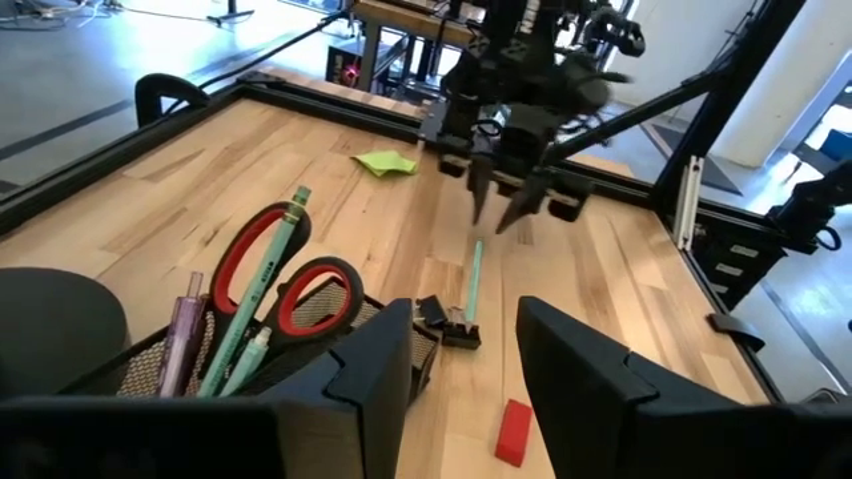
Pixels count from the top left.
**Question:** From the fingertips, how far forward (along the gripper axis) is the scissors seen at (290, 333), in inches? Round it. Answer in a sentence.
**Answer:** I'd say 4 inches.

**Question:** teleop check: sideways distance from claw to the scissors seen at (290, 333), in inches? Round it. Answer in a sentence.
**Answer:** That's 3 inches to the left.

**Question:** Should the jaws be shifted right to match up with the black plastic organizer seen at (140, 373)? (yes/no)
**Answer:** No.

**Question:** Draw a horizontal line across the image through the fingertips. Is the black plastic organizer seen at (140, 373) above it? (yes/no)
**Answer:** No.

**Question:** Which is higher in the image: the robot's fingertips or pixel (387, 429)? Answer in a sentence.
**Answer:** In the image, the robot's fingertips appear higher than pixel (387, 429).

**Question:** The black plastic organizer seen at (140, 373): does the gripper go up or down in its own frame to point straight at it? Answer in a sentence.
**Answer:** For pointing at the black plastic organizer seen at (140, 373), the required vertical shift in the gripper's own frame is down.

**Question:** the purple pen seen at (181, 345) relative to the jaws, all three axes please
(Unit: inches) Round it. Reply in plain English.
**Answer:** 5 inches to the left, 2 inches down and 3 inches forward to reach the purple pen seen at (181, 345).

